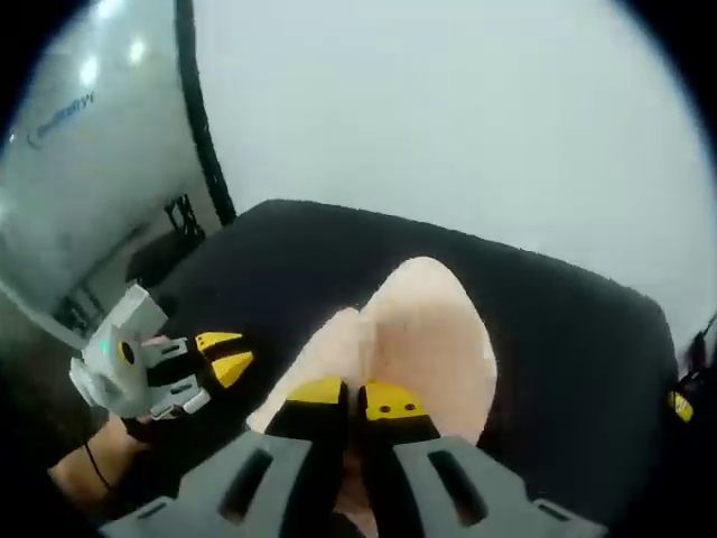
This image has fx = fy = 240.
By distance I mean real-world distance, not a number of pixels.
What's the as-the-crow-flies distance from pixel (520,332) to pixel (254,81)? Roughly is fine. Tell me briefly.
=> The 3D distance between pixel (520,332) and pixel (254,81) comes to 70 centimetres.
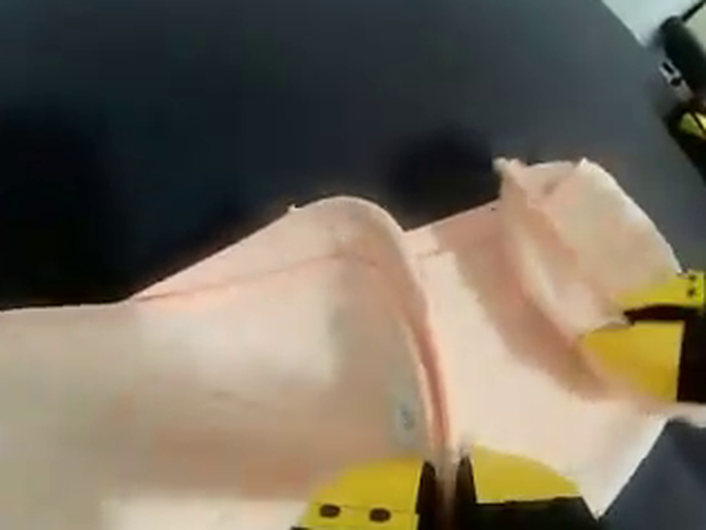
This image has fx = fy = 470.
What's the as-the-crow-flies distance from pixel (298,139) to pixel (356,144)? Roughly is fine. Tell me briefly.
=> The 3D distance between pixel (298,139) and pixel (356,144) comes to 2 centimetres.
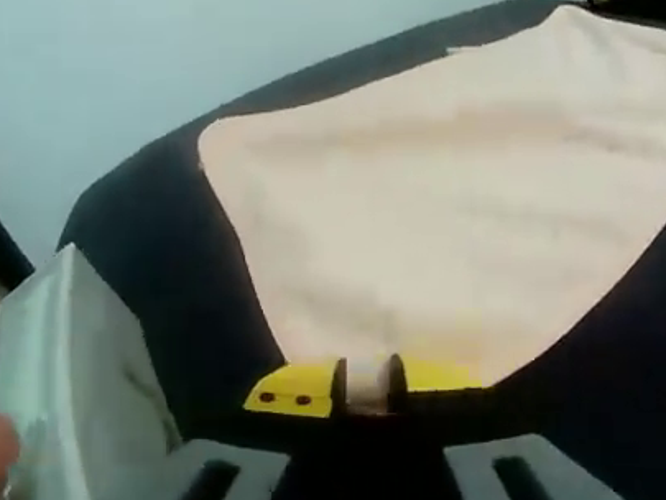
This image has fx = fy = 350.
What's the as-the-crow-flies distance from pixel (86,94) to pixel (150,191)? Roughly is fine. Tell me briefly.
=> The 3D distance between pixel (86,94) and pixel (150,191) comes to 27 centimetres.
